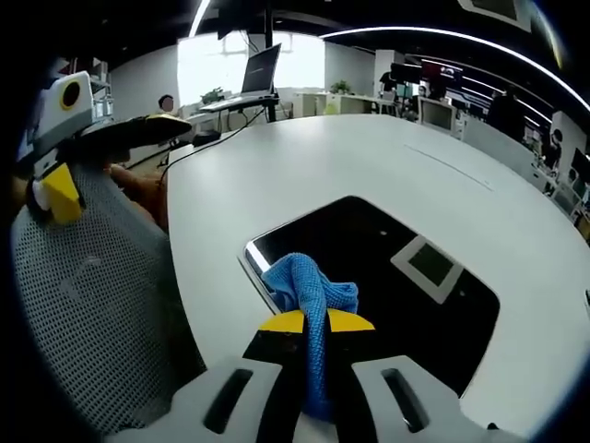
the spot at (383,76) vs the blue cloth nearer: The blue cloth.
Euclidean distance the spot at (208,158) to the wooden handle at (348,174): Not in the image.
